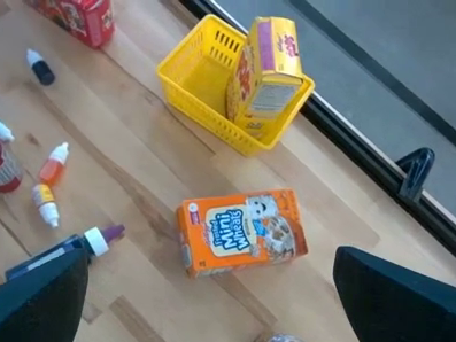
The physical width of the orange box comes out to 7 cm.
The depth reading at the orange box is 38 cm.
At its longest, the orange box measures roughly 13 cm.
